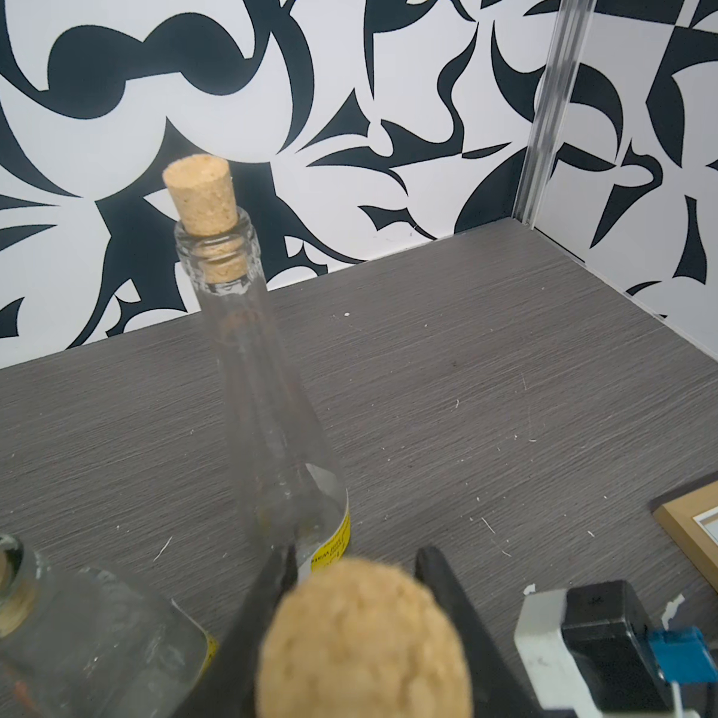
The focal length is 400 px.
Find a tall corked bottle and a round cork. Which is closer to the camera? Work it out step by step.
Tall corked bottle: at (284, 465), depth ≈ 22.1 cm
Round cork: at (364, 654), depth ≈ 5.9 cm
Compare the depths: 5.9 < 22.1
Closer: round cork
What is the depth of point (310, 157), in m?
0.585
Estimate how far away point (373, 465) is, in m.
0.433
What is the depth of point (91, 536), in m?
0.393
